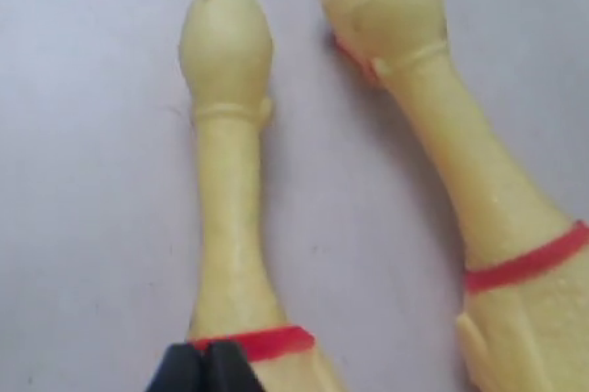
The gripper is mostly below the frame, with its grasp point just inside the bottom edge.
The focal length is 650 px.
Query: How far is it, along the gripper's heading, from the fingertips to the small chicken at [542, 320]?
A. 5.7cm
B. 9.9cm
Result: B
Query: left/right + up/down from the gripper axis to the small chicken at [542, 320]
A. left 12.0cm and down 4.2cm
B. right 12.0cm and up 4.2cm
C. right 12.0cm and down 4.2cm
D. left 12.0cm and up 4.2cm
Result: C
